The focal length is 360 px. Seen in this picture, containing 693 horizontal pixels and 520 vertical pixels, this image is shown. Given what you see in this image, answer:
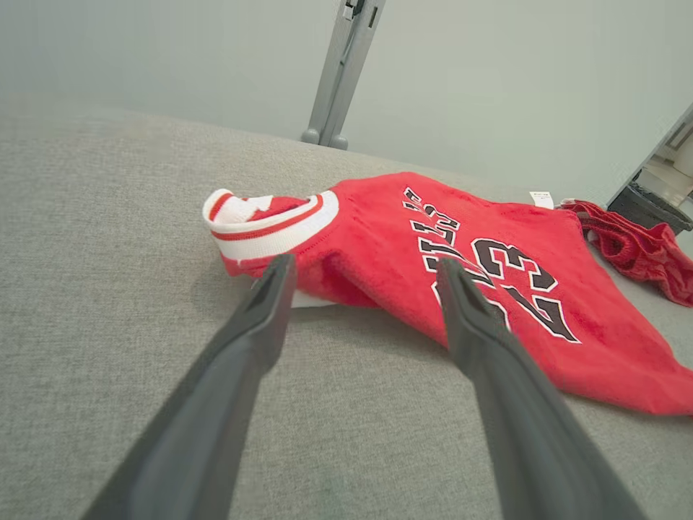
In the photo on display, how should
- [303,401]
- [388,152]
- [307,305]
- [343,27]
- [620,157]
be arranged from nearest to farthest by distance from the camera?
[303,401], [307,305], [343,27], [388,152], [620,157]

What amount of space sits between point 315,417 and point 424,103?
30.98 inches

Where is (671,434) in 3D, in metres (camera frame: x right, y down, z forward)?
(0.246, 0.133, 0.253)

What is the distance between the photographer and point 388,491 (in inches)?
6.44

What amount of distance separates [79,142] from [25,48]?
19.20 inches

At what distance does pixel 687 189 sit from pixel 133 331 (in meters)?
4.83

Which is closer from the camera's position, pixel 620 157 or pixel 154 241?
pixel 154 241

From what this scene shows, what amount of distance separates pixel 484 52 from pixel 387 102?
0.24 metres

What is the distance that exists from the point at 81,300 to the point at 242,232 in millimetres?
90

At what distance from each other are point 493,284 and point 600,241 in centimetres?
27.1

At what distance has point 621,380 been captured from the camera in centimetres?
24.5

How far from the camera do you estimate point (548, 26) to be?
2.423 feet

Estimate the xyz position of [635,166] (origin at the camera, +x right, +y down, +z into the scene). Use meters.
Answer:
(0.953, -0.308, 1.101)

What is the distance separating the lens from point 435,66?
74.2 cm

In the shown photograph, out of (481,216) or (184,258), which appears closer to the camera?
(184,258)

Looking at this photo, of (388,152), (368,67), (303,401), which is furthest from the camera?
(388,152)

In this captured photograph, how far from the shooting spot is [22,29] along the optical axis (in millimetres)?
525

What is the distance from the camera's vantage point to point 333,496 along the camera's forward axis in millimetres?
155

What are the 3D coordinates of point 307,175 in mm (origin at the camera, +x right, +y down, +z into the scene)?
(-38, -82, 339)

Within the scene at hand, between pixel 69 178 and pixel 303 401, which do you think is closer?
pixel 303 401

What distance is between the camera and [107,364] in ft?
0.52

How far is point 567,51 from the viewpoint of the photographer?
31.14 inches

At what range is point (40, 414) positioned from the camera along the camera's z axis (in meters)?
0.14
